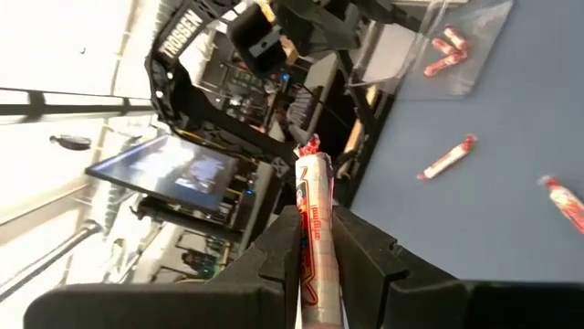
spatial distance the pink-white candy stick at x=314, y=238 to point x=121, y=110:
10.7 ft
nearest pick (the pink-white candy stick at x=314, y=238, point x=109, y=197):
The pink-white candy stick at x=314, y=238
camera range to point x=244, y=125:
1.8 ft
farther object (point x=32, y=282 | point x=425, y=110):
Point x=32, y=282
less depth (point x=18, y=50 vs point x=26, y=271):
Point x=18, y=50
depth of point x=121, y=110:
9.3 ft
